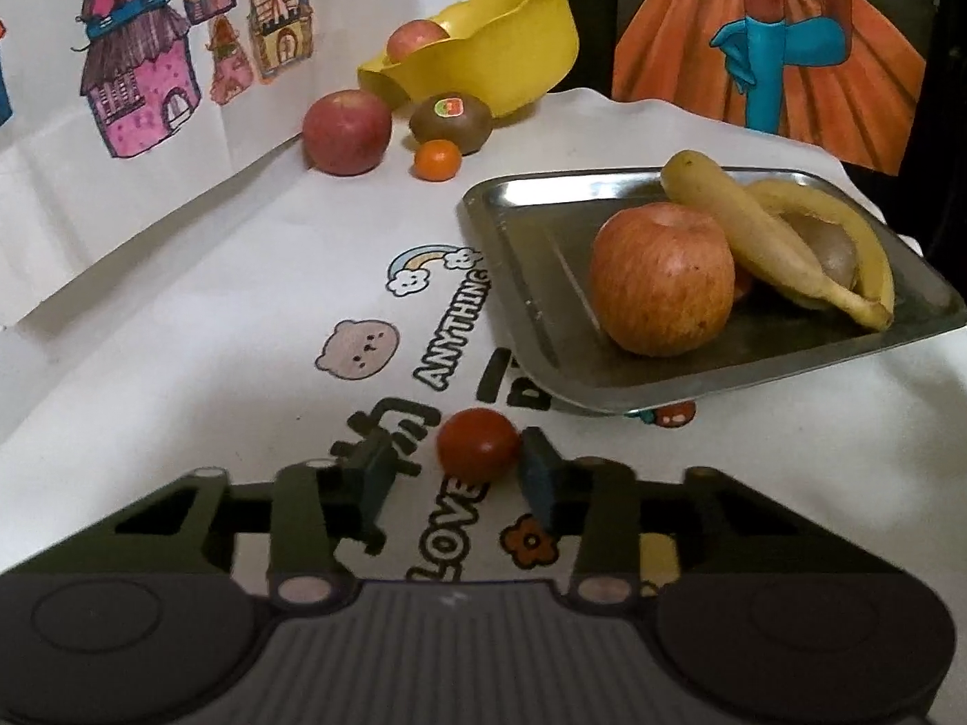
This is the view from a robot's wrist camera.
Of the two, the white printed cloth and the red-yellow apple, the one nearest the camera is the red-yellow apple.
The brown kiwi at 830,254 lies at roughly 8 inches from the camera.
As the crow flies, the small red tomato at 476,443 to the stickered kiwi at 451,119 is 11 inches.
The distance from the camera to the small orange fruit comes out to 14 inches.
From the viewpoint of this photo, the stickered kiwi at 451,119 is 15 inches away.
